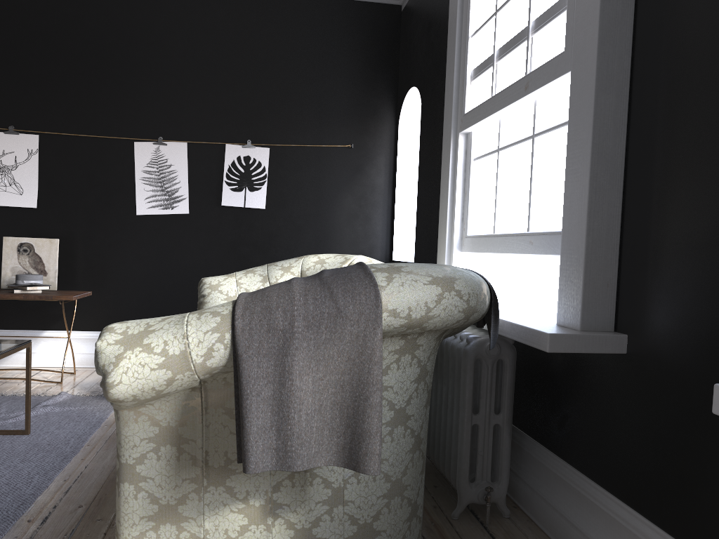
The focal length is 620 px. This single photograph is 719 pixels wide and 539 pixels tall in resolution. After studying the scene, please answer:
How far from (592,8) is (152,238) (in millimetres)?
4466

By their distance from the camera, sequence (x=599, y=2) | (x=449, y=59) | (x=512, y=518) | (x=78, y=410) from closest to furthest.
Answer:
(x=599, y=2) < (x=512, y=518) < (x=449, y=59) < (x=78, y=410)

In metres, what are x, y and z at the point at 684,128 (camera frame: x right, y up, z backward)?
(1.00, 0.47, -1.93)

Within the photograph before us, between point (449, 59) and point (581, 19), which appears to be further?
point (449, 59)

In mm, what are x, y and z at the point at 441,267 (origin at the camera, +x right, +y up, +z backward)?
(248, 43, -1889)

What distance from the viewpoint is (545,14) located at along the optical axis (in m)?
2.71

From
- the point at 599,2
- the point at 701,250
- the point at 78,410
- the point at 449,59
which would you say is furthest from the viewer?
the point at 78,410

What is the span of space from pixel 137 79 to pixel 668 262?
502 cm

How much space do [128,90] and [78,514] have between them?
4107 mm

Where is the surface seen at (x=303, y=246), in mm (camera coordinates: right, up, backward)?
(-533, 337, -5940)

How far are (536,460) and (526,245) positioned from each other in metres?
0.98

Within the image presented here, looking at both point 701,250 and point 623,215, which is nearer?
point 701,250

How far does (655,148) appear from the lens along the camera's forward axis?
6.77 feet

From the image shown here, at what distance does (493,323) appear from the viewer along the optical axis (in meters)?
2.20

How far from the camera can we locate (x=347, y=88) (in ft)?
19.4

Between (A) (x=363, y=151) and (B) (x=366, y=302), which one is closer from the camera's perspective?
(B) (x=366, y=302)

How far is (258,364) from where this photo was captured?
1605 mm

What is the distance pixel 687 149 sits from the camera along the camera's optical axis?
6.26ft

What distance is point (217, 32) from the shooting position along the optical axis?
18.7 feet

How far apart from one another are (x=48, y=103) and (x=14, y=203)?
36.9 inches

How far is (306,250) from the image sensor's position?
19.5ft

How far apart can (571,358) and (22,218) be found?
495cm

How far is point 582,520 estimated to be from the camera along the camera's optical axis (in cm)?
240
